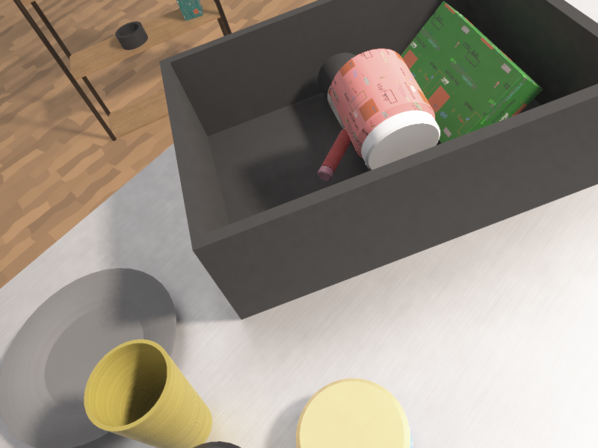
the surface at (x=385, y=172) distance from lens = 0.40 m.
the marker near (x=334, y=156) camera depth = 0.51 m.
the cup near (x=138, y=390) range from camera = 0.41 m.
depth to the surface at (x=264, y=92) = 0.65 m.
extra camera distance the plate near (x=73, y=350) compared to the jar near (x=383, y=108) = 0.08 m.
straight-line distance the cup near (x=138, y=390) to the plate near (x=73, y=350) = 0.14 m.
closer: the surface at (x=1, y=236) or the surface at (x=481, y=210) = The surface at (x=481, y=210).
the surface at (x=244, y=270) camera range = 0.43 m.
